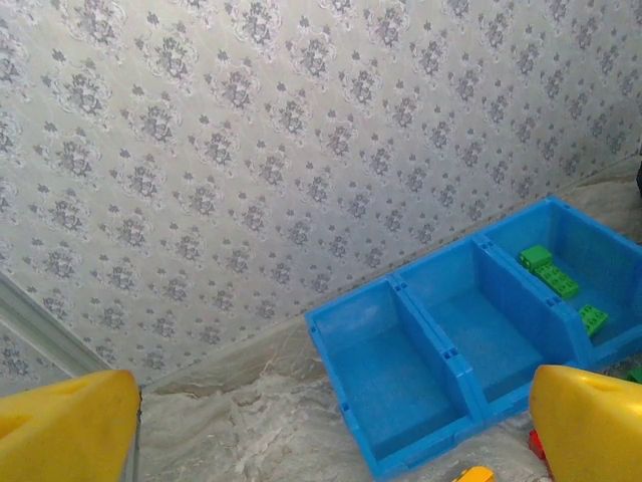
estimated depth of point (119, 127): 513 mm
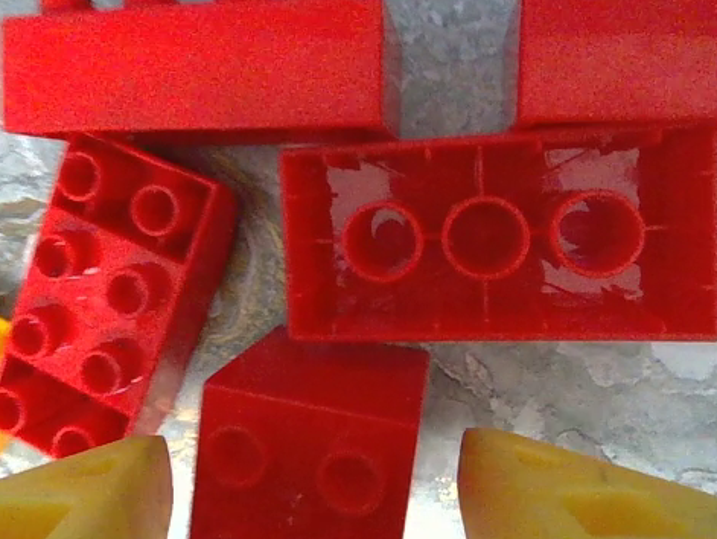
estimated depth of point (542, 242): 93 mm
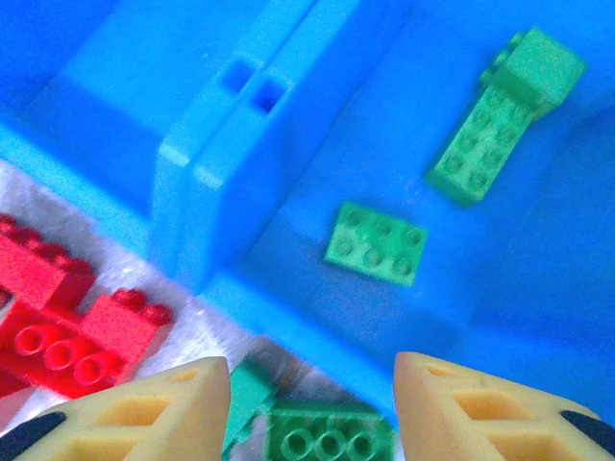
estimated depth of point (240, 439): 173 mm
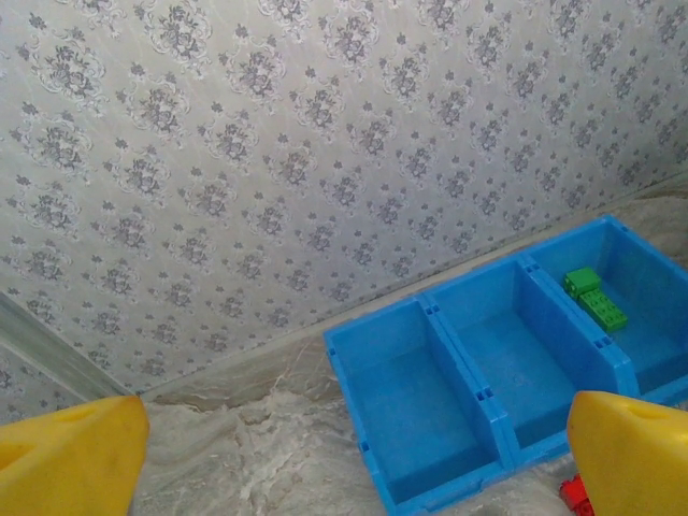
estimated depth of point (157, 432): 672 mm
